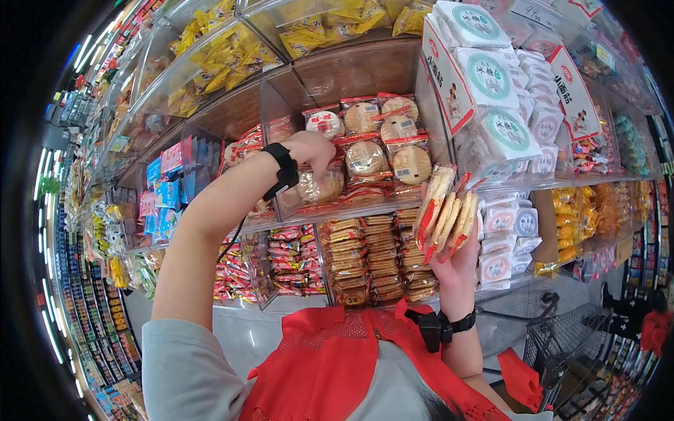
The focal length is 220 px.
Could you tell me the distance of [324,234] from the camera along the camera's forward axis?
59.5 cm

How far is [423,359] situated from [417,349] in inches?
1.07

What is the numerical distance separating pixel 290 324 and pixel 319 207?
274mm

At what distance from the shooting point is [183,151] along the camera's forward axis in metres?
0.36

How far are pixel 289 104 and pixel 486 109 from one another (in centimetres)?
39.6

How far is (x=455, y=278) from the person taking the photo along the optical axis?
269mm

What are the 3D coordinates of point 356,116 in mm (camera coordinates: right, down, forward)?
(-2, -240, 431)

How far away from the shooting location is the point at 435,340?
0.27 meters

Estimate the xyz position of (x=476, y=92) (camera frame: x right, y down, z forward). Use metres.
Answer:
(0.147, -0.164, 0.197)

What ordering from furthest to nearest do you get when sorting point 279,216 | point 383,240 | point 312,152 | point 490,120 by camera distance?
point 383,240 > point 279,216 > point 312,152 > point 490,120

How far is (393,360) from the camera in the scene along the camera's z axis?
0.26 metres

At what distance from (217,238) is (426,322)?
29.3 cm

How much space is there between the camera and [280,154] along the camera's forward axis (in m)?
0.26

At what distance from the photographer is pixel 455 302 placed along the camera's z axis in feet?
0.89

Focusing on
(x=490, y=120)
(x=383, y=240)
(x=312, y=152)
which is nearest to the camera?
(x=490, y=120)

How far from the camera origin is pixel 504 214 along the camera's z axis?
38.8cm

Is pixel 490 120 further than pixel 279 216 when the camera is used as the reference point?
No

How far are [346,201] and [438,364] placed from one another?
337mm

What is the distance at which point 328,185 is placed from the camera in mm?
423

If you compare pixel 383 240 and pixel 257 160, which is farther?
pixel 383 240

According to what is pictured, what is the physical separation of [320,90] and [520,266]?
2.353ft

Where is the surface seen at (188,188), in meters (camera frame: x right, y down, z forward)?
(-0.387, -0.085, 0.380)
